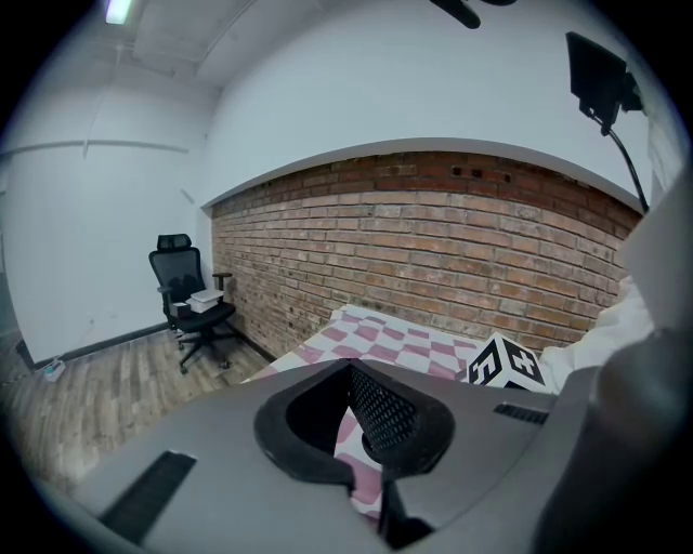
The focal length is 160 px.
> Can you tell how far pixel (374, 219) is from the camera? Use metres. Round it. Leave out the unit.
0.67
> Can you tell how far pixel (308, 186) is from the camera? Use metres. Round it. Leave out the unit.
0.81
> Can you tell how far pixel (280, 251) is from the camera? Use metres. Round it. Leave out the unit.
0.99
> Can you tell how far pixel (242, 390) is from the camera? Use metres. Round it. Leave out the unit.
0.06
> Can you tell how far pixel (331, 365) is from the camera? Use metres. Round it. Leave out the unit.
0.10
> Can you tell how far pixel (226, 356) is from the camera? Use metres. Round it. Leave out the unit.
1.26
